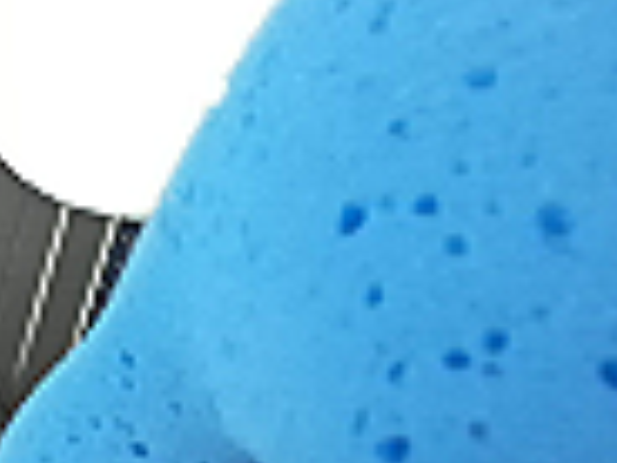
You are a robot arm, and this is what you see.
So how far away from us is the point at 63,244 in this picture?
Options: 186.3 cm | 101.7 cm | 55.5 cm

101.7 cm

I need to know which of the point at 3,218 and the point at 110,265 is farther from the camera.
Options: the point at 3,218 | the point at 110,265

the point at 110,265

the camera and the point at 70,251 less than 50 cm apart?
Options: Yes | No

No

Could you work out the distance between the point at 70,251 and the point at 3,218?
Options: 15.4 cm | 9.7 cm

15.4 cm

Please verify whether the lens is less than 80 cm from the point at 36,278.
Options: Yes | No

No

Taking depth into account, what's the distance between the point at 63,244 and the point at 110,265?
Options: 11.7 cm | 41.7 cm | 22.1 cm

11.7 cm

